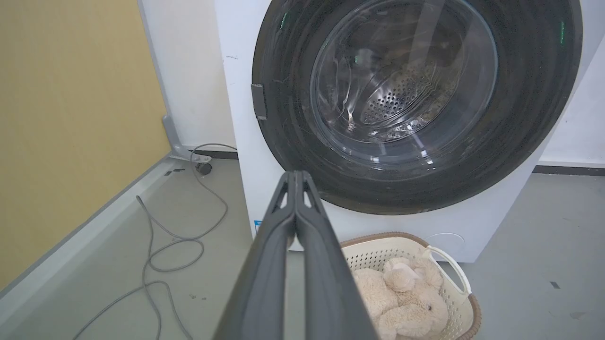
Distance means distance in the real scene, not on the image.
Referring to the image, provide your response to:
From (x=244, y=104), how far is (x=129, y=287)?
59.7cm

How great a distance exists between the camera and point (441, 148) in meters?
0.449

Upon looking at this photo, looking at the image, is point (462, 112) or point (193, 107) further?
point (193, 107)

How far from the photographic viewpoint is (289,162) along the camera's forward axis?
18.10 inches

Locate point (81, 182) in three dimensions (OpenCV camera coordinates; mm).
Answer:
(-668, 55, 681)

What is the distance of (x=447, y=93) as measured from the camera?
438mm

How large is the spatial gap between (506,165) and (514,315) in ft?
1.334

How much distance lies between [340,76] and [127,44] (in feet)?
2.596

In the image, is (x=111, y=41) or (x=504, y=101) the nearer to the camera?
(x=504, y=101)

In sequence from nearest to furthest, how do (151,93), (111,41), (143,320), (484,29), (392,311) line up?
(484,29) → (392,311) → (143,320) → (111,41) → (151,93)

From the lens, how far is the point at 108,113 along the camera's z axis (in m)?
0.741

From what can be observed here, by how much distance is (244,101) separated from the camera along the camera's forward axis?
43.1 centimetres

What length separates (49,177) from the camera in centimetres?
59.4

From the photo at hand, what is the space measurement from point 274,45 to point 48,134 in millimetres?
668

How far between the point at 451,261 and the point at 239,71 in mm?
550

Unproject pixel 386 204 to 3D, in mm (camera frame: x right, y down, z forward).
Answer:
(181, 86, 489)

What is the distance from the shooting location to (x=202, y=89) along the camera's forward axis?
963 millimetres

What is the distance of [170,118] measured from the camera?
3.362 ft

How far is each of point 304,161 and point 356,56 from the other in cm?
21.3

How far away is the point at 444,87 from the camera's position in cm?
43.2

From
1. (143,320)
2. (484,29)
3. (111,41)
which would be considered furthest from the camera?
(111,41)

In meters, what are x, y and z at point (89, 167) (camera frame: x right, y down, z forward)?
(-0.660, 0.012, 0.703)
